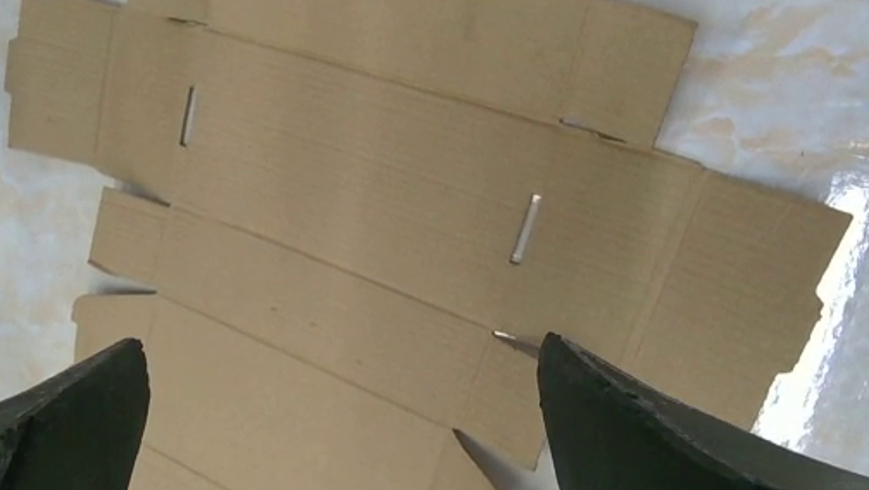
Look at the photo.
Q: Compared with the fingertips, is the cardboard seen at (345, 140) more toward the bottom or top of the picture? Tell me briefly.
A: The cardboard seen at (345, 140) is closer to the top edge than the fingertips.
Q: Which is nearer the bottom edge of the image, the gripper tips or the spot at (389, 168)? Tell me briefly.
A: The gripper tips are nearer the bottom of the image than the spot at (389, 168).
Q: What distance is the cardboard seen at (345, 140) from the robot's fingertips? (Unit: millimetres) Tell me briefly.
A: 173 mm in a straight line.
